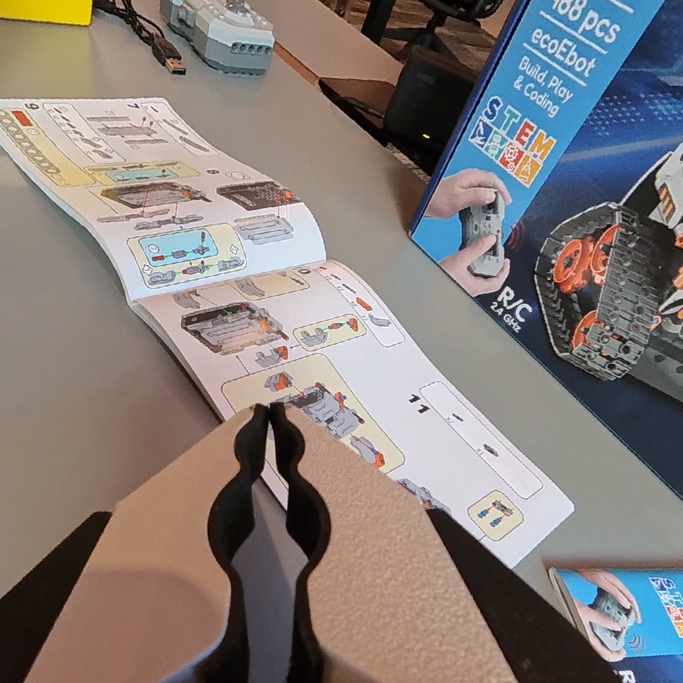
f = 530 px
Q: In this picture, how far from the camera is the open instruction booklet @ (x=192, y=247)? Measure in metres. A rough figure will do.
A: It's about 0.27m away.
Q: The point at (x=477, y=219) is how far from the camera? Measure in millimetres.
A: I'd estimate 342mm.
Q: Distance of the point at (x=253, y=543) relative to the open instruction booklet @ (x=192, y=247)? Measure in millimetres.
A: Estimated: 152mm.
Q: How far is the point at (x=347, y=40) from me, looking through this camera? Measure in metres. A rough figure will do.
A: Close to 0.67m.
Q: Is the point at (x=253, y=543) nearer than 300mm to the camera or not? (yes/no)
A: yes
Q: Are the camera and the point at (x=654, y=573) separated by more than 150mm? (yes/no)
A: yes
